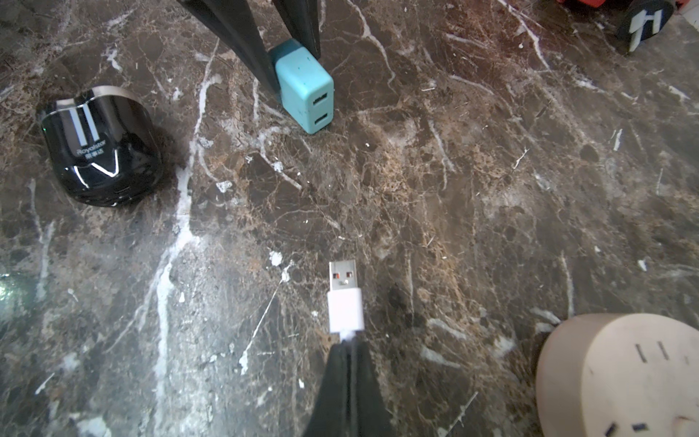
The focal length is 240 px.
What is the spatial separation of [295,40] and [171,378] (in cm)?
20.8

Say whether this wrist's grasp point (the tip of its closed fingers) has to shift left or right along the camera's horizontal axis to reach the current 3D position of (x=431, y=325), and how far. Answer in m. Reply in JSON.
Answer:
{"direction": "right", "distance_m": 0.050}

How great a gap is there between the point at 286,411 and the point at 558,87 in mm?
324

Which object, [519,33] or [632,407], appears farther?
[519,33]

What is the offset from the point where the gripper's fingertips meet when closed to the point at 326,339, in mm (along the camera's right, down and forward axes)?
(-14, 16, 48)

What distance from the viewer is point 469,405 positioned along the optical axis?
0.135 m

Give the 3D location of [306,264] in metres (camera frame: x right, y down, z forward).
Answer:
(-0.027, 0.028, 0.158)

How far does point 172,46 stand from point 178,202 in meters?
0.147

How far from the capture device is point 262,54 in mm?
150

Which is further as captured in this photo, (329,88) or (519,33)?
(519,33)

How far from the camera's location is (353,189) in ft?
0.585

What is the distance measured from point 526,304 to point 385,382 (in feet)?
0.331

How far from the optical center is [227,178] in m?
0.176

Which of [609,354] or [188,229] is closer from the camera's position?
[609,354]

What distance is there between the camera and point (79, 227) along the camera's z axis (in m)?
0.158

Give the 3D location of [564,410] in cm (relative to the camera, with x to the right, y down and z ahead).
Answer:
(10.6, 8.8, 12.0)

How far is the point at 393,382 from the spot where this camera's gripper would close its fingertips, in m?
0.061

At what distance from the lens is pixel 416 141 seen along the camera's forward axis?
0.196m

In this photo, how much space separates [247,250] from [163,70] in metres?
0.171

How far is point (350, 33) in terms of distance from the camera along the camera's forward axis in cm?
23.6

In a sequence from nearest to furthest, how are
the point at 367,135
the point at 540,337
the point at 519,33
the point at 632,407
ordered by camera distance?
the point at 632,407
the point at 540,337
the point at 367,135
the point at 519,33

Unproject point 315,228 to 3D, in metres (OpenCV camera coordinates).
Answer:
(-0.023, 0.007, 0.166)

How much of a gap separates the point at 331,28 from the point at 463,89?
5.40 inches

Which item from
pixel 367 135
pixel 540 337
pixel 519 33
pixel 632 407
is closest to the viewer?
pixel 632 407

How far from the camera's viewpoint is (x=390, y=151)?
192 mm

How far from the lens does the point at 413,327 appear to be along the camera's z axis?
14.8 centimetres

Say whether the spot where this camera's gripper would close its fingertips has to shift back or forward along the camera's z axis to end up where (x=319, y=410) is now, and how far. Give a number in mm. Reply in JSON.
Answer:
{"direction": "back", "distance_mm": 33}
